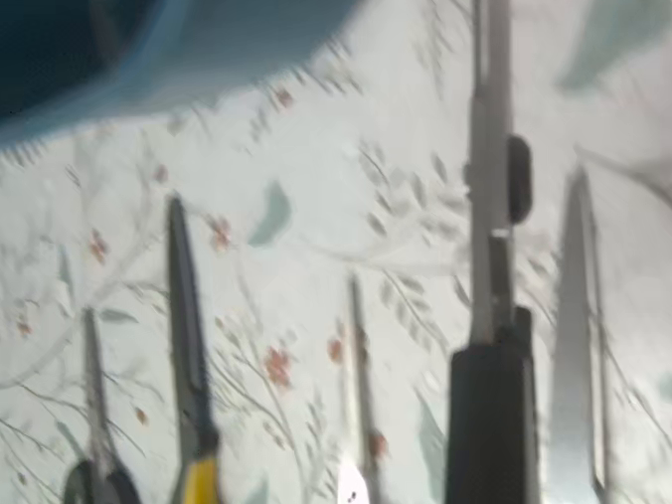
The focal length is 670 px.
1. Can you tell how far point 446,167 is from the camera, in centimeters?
18
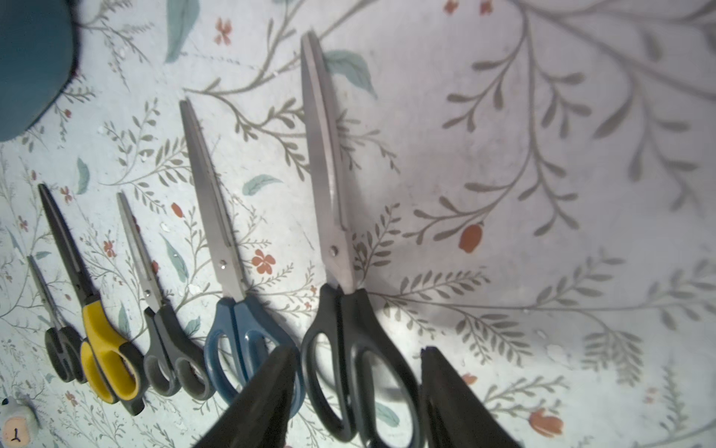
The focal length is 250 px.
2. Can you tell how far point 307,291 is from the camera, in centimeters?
13
